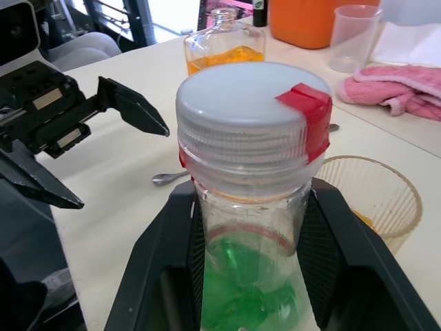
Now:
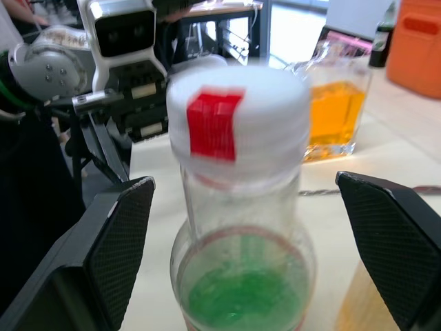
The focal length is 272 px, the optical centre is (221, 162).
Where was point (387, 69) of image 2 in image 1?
[270, 28]
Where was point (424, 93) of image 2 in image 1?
[304, 45]
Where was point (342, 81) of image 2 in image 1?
[241, 46]
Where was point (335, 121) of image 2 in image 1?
hidden
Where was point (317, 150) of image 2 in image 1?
hidden
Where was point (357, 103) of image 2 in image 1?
hidden
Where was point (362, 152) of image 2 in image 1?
hidden
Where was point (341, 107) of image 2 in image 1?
hidden
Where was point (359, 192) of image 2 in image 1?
on the gripper
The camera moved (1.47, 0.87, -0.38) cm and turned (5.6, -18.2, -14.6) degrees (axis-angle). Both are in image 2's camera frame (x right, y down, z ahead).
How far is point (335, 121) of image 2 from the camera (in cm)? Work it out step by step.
Same point in image 1: hidden, so can't triangulate
Depth by eye ≈ 32.8 cm
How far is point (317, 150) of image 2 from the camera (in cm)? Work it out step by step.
Same point in image 1: hidden, so can't triangulate
Depth by eye ≈ 34.9 cm
